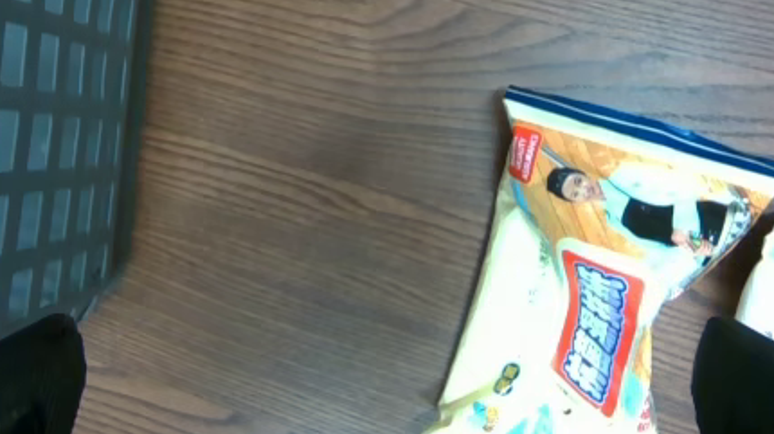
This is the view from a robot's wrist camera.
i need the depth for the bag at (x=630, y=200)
28.7cm
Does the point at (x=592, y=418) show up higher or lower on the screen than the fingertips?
lower
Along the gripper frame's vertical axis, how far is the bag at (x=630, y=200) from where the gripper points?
down: 8.0cm
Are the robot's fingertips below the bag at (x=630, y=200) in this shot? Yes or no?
yes
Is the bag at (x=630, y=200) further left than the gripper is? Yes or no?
no
